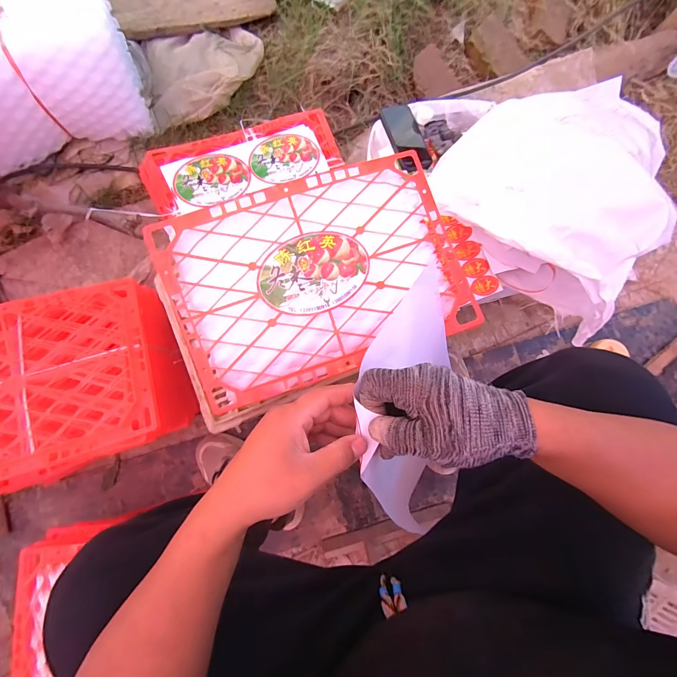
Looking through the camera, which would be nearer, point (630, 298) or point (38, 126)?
point (38, 126)

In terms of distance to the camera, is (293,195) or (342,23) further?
(342,23)

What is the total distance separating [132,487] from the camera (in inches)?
31.60

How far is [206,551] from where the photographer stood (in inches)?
9.81

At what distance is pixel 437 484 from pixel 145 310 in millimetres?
736

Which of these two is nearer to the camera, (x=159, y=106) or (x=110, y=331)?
(x=110, y=331)

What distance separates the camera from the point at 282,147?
2.519 ft

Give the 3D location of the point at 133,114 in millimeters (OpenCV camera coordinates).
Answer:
(-469, -512, 767)

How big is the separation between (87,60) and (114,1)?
0.312 metres

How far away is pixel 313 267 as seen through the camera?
0.482 m

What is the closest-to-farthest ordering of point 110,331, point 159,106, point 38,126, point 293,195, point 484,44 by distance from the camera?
point 293,195
point 110,331
point 38,126
point 159,106
point 484,44

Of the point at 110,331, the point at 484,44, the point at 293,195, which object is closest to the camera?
the point at 293,195

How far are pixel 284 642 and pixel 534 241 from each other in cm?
59.6

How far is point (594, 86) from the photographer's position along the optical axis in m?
1.008

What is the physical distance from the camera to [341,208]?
0.488m

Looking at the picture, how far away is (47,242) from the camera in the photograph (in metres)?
0.788

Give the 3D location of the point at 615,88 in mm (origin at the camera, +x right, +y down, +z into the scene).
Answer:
(844, -761, 1022)

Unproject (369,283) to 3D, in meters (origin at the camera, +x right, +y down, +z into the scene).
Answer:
(0.045, -0.079, 0.484)

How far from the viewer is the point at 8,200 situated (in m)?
0.699

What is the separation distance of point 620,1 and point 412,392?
1.506 meters

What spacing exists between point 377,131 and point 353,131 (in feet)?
0.766

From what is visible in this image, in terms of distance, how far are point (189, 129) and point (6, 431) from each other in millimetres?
761

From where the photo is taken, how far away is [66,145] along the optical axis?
2.580 ft
